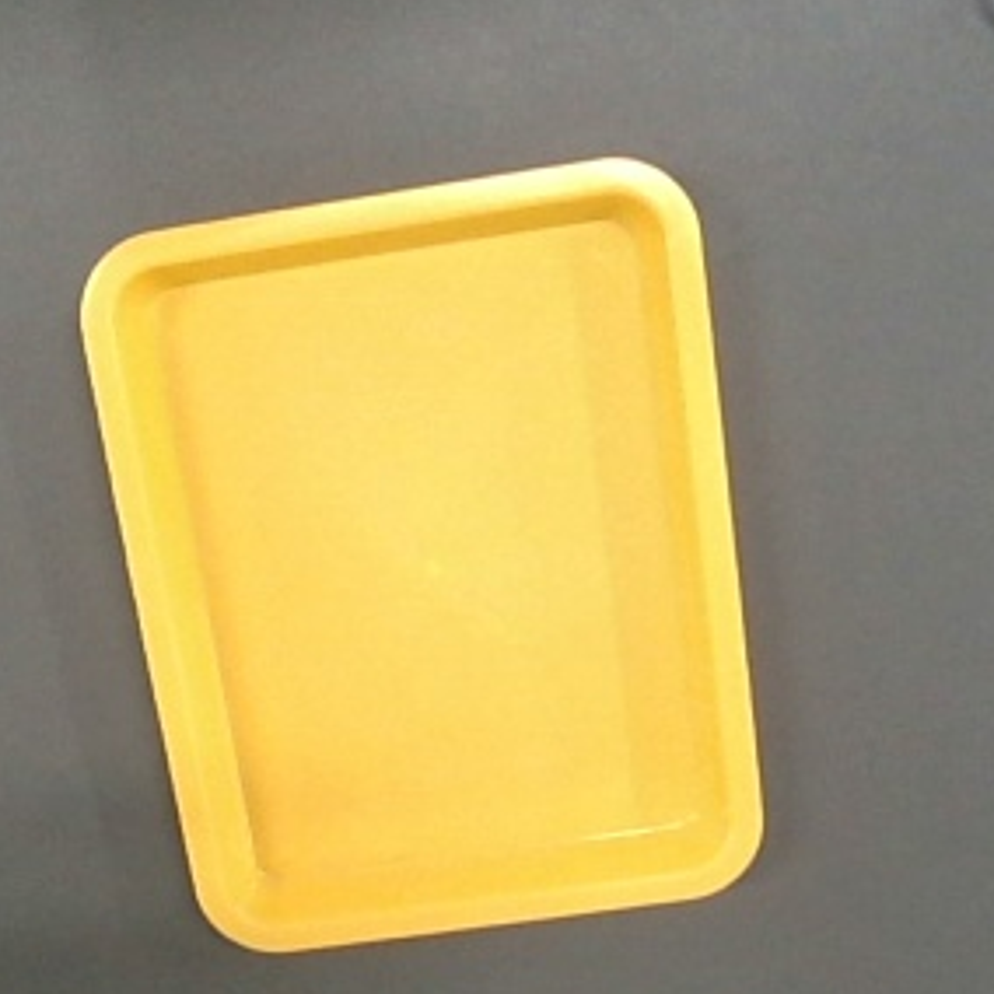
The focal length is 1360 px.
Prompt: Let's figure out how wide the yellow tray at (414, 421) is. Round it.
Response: 27 centimeters.

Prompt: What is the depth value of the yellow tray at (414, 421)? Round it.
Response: 61 centimeters.

